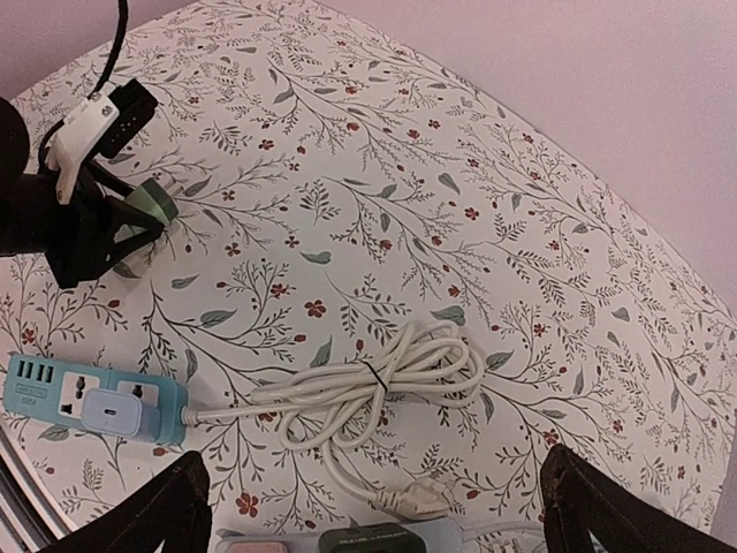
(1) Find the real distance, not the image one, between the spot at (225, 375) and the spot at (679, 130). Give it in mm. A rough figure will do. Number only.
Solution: 581
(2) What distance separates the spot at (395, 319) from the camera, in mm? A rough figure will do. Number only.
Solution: 338
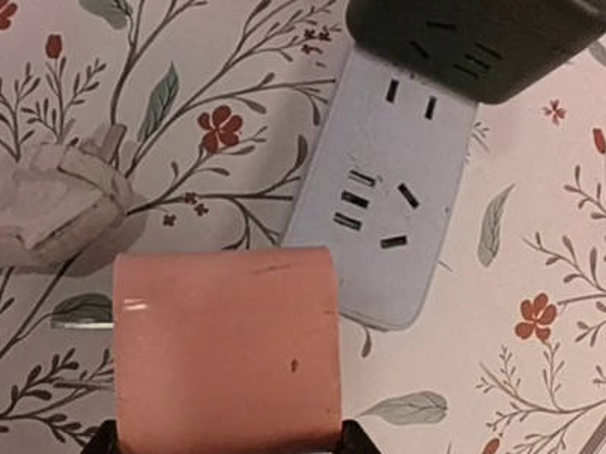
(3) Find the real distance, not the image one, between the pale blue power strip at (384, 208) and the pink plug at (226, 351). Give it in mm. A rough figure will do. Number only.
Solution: 68
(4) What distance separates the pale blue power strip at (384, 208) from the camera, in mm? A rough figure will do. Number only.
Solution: 140
